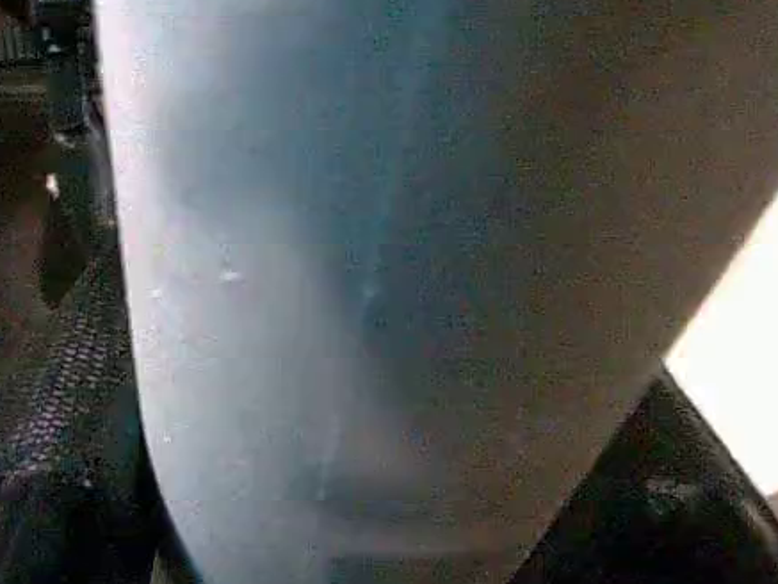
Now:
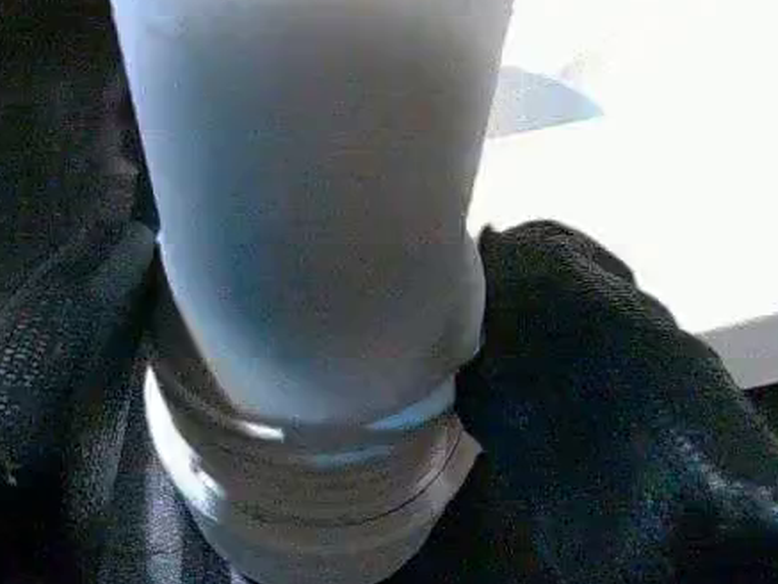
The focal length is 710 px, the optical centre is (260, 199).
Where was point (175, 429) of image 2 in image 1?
out of view
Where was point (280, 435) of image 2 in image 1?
out of view
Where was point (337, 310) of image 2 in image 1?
out of view
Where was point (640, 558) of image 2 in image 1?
on the gripper
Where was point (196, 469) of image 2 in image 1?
out of view
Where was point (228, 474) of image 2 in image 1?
out of view
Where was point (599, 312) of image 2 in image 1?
on the gripper
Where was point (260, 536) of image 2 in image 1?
out of view
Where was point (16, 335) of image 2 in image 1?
on the gripper
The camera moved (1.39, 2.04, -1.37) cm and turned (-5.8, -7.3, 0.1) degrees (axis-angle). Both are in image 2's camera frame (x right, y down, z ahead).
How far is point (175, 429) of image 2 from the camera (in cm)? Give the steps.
Match in image 1: out of view, so can't triangulate
Estimated depth ≈ 9.9 cm
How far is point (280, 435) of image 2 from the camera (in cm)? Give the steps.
Match in image 1: out of view, so can't triangulate
Estimated depth ≈ 9.0 cm
